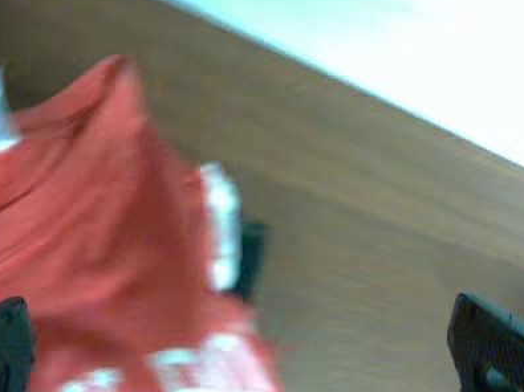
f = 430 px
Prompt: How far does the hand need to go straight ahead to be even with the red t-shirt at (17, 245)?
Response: 9.5 cm

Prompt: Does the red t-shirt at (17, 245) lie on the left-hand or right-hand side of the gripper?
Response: left

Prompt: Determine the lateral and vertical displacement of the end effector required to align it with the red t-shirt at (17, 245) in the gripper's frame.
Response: 10.7 cm to the left / 5.1 cm down

